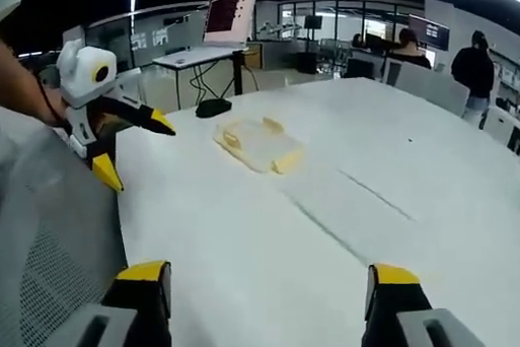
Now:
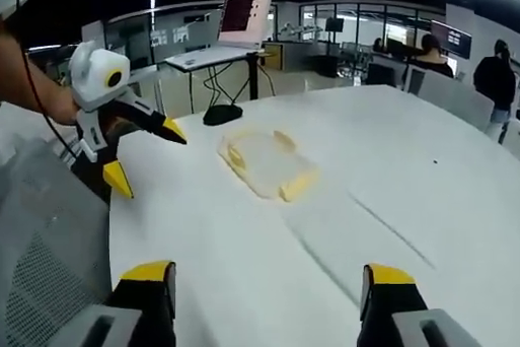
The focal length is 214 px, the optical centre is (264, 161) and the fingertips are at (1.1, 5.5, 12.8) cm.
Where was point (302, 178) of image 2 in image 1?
[291, 155]
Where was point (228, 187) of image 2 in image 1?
[224, 167]
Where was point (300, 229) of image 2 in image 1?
[294, 195]
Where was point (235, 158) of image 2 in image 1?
[231, 141]
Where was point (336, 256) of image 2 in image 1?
[330, 216]
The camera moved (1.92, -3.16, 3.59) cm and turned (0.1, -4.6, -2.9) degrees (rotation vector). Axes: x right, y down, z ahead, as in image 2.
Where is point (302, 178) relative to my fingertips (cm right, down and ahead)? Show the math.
Match in image 1: (291, 155)
Lens distortion: small
Corrected for the turn = (291, 155) rotated by (-0.1, 4.6, 2.9) degrees = (309, 157)
Disparity in y = 157 - 178 = -21 px
Pixels from centre = 157 - 161 = -4 px
Depth = (focal length · move down - pixels from centre · move ahead) / disparity = (214 · (-3.16) - (-4) · 3.59) / (-21) = (-676.24 - (-14.36)) / (-21) = -661.88 / (-21) = 31.5 cm
Right of the camera = (x - centre x) · depth / focal length = (302 - 264) · 31.5 / 214 = 5.6 cm
Down from the camera = (y - centre y) · depth / focal length = (178 - 161) · 31.5 / 214 = 2.5 cm
From the fingertips = (right, down, depth) - fingertips = (5.6, 2.5, 31.5) - (1.1, 5.5, 12.8) = (4.5, -3.0, 18.7) cm
Between the fingers? no
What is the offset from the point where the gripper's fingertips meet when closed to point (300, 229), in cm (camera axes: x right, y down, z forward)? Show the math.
Match in image 1: (294, 195)
Lens distortion: too large to triangulate
Depth by eye ≈ 24.6 cm
Right of the camera ≈ 4.3 cm
Down from the camera ≈ 8.2 cm
From the fingertips = (right, down, depth) - fingertips = (4.3, 8.2, 24.6) - (1.1, 5.5, 12.8) = (3.2, 2.7, 11.8) cm
Between the fingers? no
